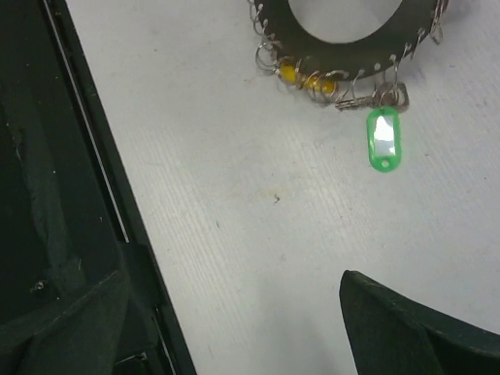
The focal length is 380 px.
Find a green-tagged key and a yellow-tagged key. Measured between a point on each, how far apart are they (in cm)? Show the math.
Green-tagged key: at (383, 128), depth ≈ 28.8 cm
Yellow-tagged key: at (314, 83), depth ≈ 29.7 cm
Difference in the image plane ≈ 6.3 cm
Depth difference = 29.7 − 28.8 = 0.9 cm
Distance = √(difference in the image plane² + depth difference²) = √(6.3² + 0.9²) = 6.4 cm
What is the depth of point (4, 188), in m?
0.34
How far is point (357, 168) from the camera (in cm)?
28.7
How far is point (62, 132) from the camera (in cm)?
33.6
